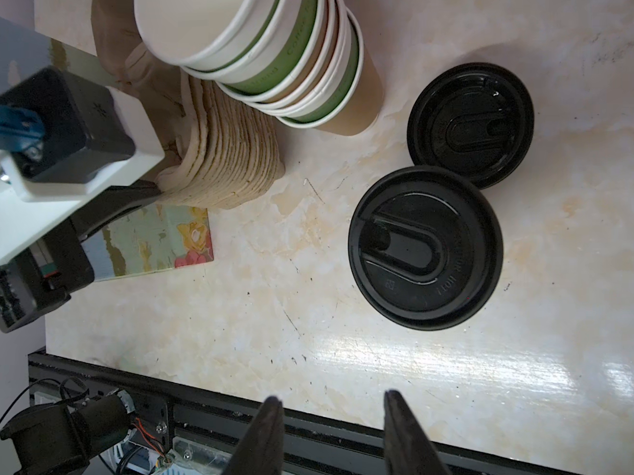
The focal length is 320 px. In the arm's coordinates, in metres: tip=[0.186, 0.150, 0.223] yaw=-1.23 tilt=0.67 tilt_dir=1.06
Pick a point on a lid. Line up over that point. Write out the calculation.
Lid: at (424, 241)
Going straight down, the gripper lands at: (418, 326)
Error right in the picture ≈ 0.006 m
Error up in the picture ≈ 0.046 m
Picture right, in the arm's axes = (cos(yaw), sin(yaw)) = (cos(-1.23), sin(-1.23)) = (0.334, -0.942)
Picture up, in the arm's axes = (-sin(yaw), cos(yaw)) = (0.942, 0.334)
Move = error right × picture right + error up × picture up = 0.006 × (0.334, -0.942) + 0.046 × (0.942, 0.334) = (0.045, 0.010) m
Goal = tip + move = (0.186, 0.150) + (0.045, 0.010) = (0.231, 0.160) m
Length of the move = √(0.045² + 0.010²) = 0.046 m
Lined up before the move (within 0.02 m)? 0.046 ≥ 0.02, so no
